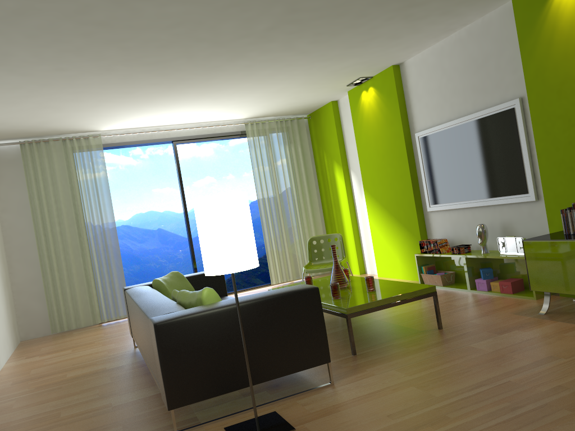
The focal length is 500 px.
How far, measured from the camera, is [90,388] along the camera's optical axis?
3882mm

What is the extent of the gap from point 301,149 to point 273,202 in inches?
39.5

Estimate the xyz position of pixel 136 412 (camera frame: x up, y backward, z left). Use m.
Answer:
(-1.25, -3.17, 0.96)

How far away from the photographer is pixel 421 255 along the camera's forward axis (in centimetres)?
570

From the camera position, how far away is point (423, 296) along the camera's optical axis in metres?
3.85

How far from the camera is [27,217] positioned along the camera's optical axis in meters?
6.63

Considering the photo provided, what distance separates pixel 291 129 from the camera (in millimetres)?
7990

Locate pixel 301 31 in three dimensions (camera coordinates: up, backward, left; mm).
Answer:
(1602, -4324, -124)

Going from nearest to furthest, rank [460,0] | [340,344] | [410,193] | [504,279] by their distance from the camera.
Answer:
1. [340,344]
2. [460,0]
3. [504,279]
4. [410,193]

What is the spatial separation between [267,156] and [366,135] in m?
1.79

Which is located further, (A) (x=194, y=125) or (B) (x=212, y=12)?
(A) (x=194, y=125)

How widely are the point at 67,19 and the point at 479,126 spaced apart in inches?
148

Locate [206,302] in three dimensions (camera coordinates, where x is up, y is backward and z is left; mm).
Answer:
(-537, -3062, 495)

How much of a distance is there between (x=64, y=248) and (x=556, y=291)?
5.81m

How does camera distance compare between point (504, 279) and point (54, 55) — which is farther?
point (504, 279)

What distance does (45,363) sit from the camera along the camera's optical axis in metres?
4.98

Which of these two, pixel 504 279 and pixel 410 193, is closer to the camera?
pixel 504 279

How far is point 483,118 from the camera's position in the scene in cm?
487

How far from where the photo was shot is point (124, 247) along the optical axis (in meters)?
12.9

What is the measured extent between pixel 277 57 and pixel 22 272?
4.43m

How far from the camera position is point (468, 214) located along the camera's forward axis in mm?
5308

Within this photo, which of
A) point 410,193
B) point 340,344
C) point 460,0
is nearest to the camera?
point 340,344

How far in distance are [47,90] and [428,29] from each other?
373 centimetres
